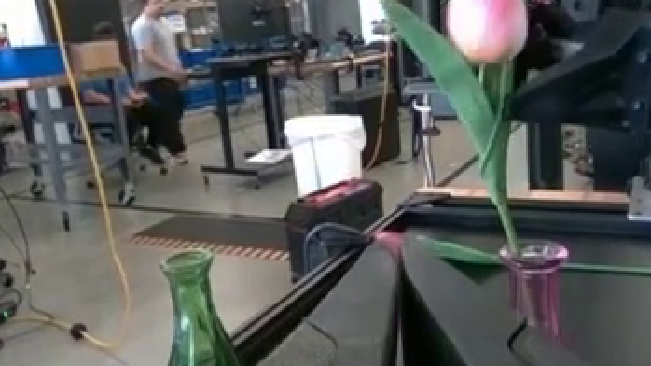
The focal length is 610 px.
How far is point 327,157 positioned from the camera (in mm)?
3264

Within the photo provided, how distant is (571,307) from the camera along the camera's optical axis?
0.54 m

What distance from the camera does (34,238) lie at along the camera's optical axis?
372.0 centimetres

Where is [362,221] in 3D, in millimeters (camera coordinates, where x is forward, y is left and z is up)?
(2719, -170, -170)

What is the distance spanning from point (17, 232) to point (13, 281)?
30.15 inches

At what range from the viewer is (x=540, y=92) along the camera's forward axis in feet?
0.91

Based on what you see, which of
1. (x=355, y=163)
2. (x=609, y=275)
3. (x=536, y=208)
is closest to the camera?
(x=609, y=275)

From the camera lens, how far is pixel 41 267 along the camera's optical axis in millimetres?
3232

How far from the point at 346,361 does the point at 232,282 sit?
274.4cm

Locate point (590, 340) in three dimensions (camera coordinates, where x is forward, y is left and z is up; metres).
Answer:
(0.489, -0.217, -0.129)

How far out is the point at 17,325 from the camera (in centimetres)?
260.9

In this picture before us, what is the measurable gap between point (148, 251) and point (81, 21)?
1725mm

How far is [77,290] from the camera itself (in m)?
2.91

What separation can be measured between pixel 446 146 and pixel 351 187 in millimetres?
2281

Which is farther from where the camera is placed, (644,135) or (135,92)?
(135,92)

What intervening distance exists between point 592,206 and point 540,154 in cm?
168.2

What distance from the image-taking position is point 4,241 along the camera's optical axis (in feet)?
11.50

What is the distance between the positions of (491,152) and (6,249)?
3.64 m

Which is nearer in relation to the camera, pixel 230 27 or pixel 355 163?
pixel 355 163

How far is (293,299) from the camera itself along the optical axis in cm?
59.5

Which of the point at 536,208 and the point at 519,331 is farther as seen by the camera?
the point at 536,208

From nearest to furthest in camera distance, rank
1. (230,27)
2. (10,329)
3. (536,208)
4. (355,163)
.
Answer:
(536,208) < (10,329) < (355,163) < (230,27)

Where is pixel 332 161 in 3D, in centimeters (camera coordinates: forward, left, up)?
(326.1, -4.4, 11.8)
